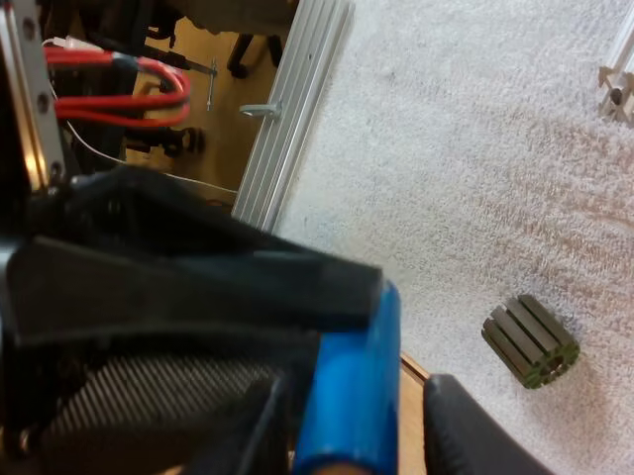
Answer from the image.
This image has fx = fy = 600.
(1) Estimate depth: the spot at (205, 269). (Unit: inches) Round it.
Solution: 5in
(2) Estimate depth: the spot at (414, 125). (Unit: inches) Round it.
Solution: 19in
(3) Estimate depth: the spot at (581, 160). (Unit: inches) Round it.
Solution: 15in
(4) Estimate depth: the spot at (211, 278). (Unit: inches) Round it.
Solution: 5in
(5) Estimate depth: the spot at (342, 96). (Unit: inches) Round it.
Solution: 23in
